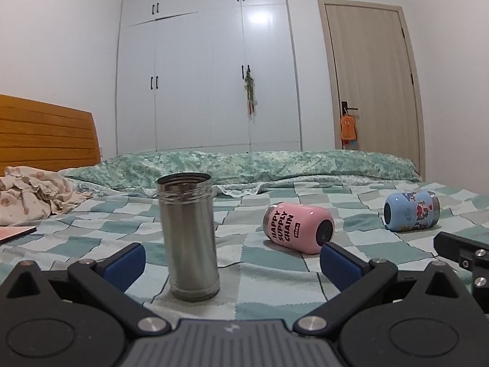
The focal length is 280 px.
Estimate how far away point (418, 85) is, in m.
2.075
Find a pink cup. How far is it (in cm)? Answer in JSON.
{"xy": [300, 227], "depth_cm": 41.9}
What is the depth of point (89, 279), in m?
0.079
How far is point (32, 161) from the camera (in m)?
1.290
